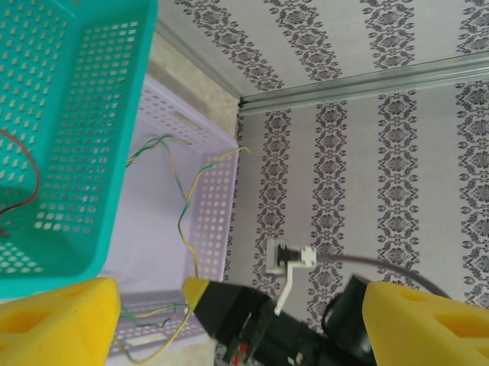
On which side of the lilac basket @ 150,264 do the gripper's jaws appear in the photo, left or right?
right

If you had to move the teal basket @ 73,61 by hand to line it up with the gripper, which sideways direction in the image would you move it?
right

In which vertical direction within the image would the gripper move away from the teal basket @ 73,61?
down

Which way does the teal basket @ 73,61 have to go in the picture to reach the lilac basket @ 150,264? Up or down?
down

